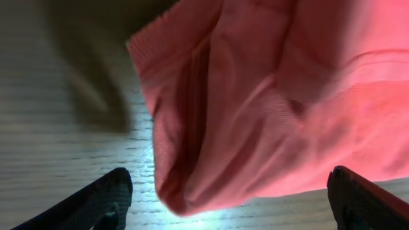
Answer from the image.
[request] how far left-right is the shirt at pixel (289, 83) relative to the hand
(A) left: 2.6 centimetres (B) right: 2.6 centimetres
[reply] B
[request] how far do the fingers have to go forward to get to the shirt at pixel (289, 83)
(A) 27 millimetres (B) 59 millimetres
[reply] A
